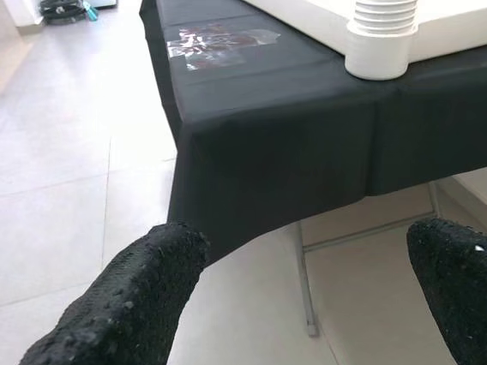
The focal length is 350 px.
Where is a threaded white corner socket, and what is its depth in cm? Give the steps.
Pixel: (381, 38)
Endpoints: (347, 39), (411, 39)
Size in the image = 411 - 347 = 64 px
Physical size ≈ 5.1 cm
Depth = focal length × physical size / size in the image = 350 × 5.1 / 64 = 27.9 cm
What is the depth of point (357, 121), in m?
0.283
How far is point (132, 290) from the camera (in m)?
0.065
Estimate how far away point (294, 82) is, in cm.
29.0
